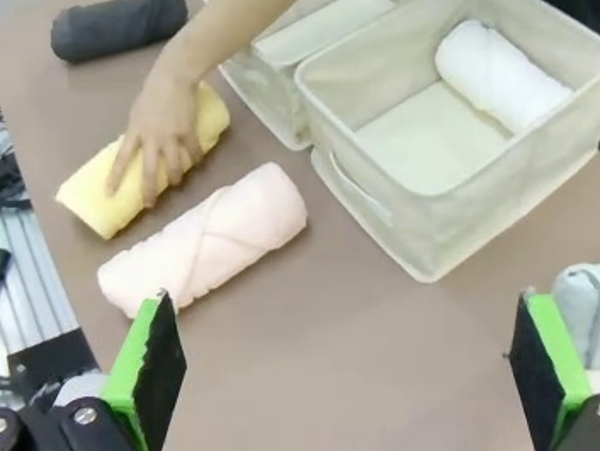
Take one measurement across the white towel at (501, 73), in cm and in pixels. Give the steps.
Actual size ≈ 8.5 cm
Opposite edges: (475, 107), (520, 51)
Apparent size = √((520 - 475)² + (107 - 51)²) = 72 px
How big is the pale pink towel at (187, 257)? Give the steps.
Actual size ≈ 21.4 cm
Opposite edges: (114, 304), (295, 189)
Apparent size = √((295 - 114)² + (304 - 189)²) = 214 px
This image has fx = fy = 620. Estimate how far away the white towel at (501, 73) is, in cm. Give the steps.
Depth = focal length × actual size / apparent size = 620 × 8.5 / 72 = 73.2 cm
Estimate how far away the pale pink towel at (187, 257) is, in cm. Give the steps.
Depth = focal length × actual size / apparent size = 620 × 21.4 / 214 = 62.0 cm
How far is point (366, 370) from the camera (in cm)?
55.7
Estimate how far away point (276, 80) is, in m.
0.66
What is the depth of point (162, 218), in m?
0.69
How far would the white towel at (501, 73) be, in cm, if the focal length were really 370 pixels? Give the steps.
Depth = focal length × actual size / apparent size = 370 × 8.5 / 72 = 43.7 cm
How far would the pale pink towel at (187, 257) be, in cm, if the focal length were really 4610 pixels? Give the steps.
Depth = focal length × actual size / apparent size = 4610 × 21.4 / 214 = 461.0 cm
